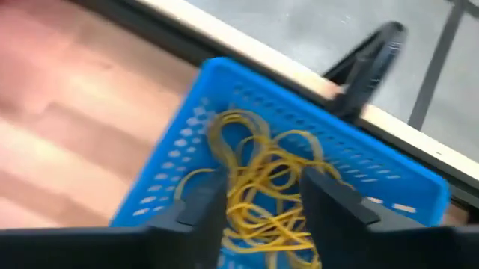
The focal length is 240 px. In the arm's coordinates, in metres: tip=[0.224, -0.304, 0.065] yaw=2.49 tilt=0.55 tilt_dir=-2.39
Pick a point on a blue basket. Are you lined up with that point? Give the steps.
Blue basket: pixel (179, 172)
Going straight down, the gripper lands at: (250, 177)
Gap right in the image ≈ -0.047 m
Gap up in the image ≈ 0.003 m
Image right, in the arm's axes = (cos(yaw), sin(yaw)) = (cos(2.49), sin(2.49)) = (-0.795, 0.606)
Image up, in the arm's axes = (-sin(yaw), cos(yaw)) = (-0.606, -0.795)
Move = gap right × image right + gap up × image up = -0.047 × (-0.795, 0.606) + 0.003 × (-0.606, -0.795) = (0.036, -0.031) m
Target = tip + move = (0.224, -0.304) + (0.036, -0.031) = (0.260, -0.335) m
Distance to move = √(0.036² + (-0.031)²) = 0.048 m
Lined up (within 0.02 m)? 0.048 ≥ 0.02, so no
